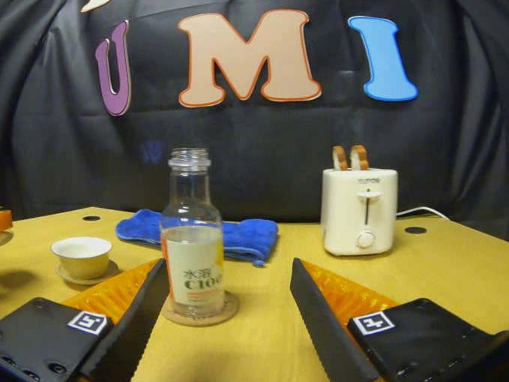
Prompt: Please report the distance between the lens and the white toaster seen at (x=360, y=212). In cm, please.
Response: About 34.7 centimeters

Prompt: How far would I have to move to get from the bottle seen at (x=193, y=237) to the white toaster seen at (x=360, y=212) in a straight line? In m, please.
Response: About 0.281 meters

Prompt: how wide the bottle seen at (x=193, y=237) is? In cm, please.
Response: About 5.8 centimeters

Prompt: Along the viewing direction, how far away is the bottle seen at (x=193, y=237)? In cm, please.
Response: About 20.3 centimeters

